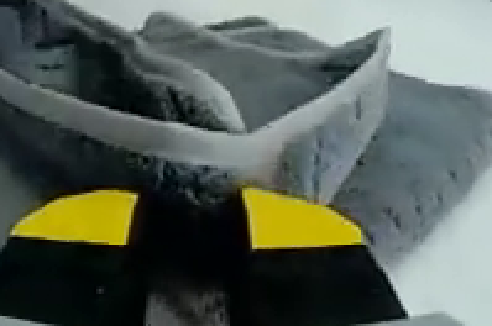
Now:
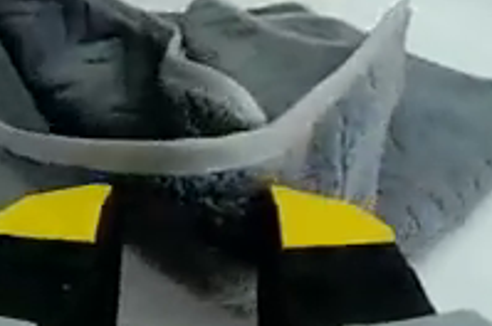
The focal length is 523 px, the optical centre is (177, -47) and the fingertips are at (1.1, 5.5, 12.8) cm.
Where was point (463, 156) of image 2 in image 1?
[427, 168]
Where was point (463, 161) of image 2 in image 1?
[427, 173]
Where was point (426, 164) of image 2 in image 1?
[387, 177]
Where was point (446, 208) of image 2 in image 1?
[403, 226]
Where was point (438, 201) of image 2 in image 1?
[396, 217]
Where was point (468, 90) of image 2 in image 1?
[436, 98]
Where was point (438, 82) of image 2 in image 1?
[406, 92]
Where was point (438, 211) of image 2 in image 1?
[395, 229]
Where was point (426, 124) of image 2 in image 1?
[391, 136]
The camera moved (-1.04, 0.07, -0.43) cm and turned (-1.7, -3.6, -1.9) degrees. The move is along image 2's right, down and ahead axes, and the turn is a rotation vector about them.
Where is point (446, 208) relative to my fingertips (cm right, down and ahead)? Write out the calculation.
In image 1: (403, 226)
Lens distortion: too large to triangulate
Estimated depth ≈ 18.1 cm
Right of the camera ≈ 11.4 cm
Down from the camera ≈ 10.8 cm
From the fingertips = (right, down, depth) - fingertips = (11.4, 10.8, 18.1) - (1.1, 5.5, 12.8) = (10.3, 5.3, 5.3) cm
Between the fingers? no
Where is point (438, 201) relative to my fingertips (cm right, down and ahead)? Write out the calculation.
In image 1: (396, 217)
Lens distortion: too large to triangulate
Estimated depth ≈ 18.4 cm
Right of the camera ≈ 11.1 cm
Down from the camera ≈ 10.6 cm
From the fingertips = (right, down, depth) - fingertips = (11.1, 10.6, 18.4) - (1.1, 5.5, 12.8) = (10.0, 5.1, 5.6) cm
Between the fingers? no
